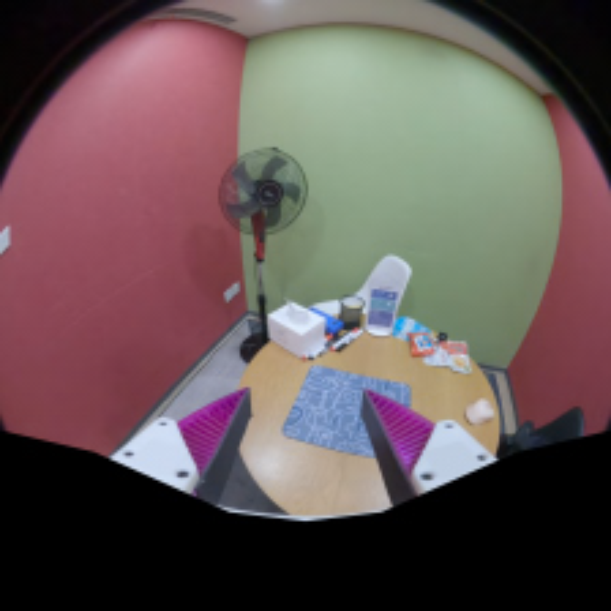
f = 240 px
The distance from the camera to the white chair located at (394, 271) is 1.206m.
